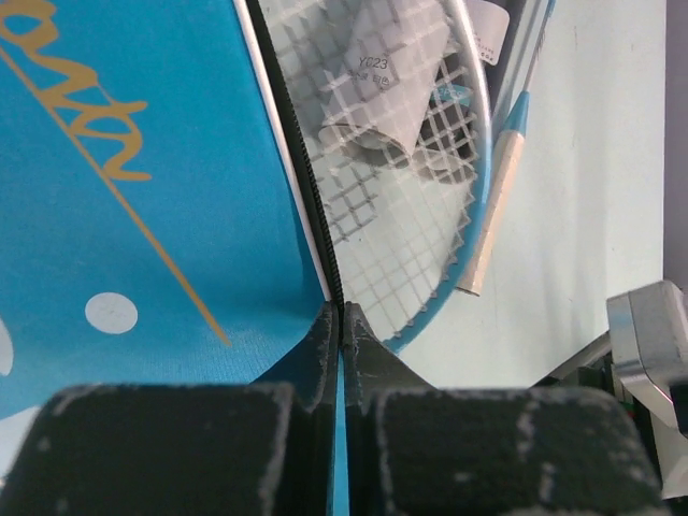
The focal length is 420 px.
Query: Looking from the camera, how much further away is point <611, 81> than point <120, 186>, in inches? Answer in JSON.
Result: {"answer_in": 15.4}
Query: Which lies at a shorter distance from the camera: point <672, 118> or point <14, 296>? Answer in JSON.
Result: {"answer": "point <14, 296>"}
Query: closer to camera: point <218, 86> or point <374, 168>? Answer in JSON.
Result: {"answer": "point <218, 86>"}
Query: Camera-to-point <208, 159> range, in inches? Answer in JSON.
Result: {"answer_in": 5.2}
